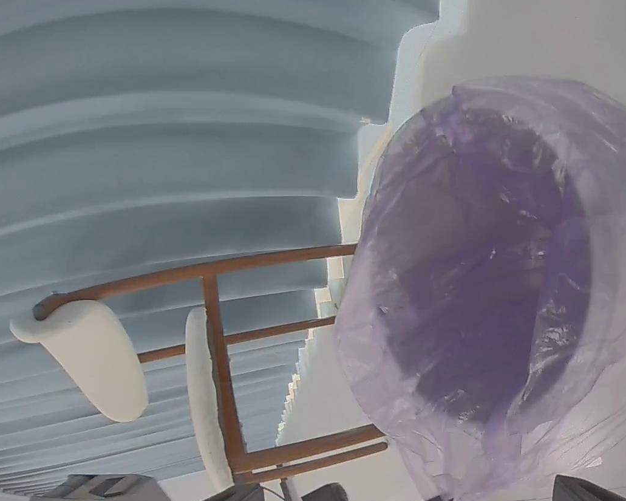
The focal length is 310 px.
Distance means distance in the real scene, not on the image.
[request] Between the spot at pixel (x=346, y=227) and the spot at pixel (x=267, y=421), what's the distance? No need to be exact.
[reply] 1862 millimetres
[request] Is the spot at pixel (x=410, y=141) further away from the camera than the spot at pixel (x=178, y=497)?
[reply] no
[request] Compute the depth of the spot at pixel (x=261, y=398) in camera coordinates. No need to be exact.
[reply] 1747 millimetres
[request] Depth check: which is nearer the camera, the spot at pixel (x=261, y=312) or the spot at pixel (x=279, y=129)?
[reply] the spot at pixel (x=279, y=129)
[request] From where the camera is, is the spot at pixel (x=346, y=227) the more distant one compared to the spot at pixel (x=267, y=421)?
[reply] no
